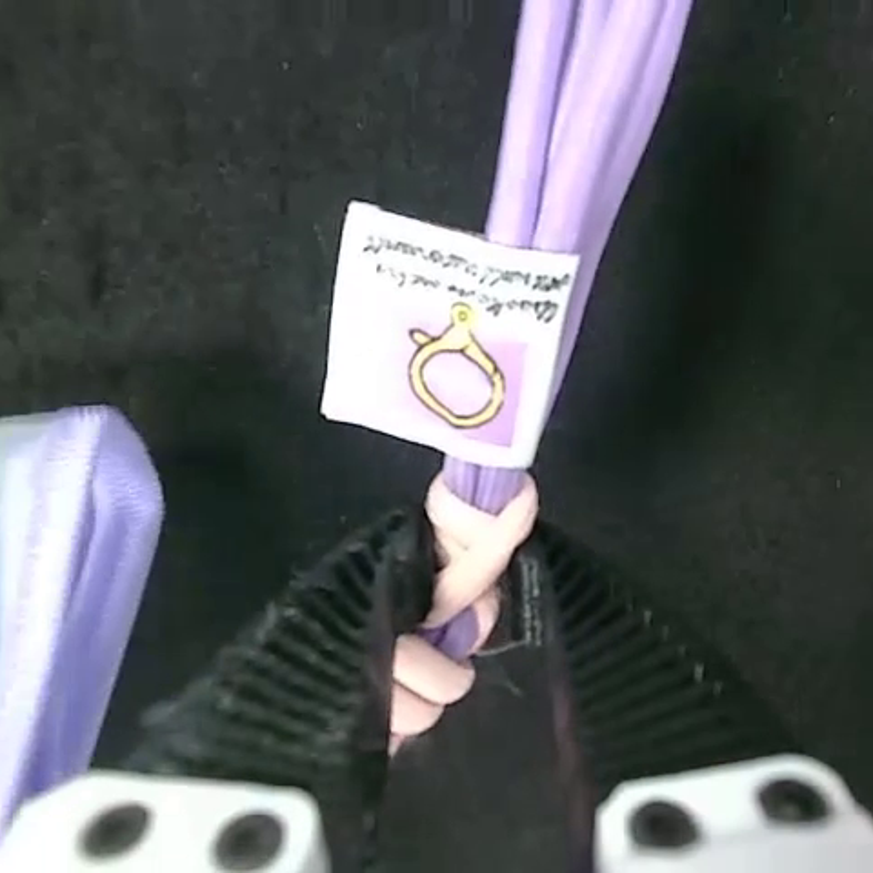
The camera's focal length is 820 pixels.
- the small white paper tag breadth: 1 inch.
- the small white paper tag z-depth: 4 inches.
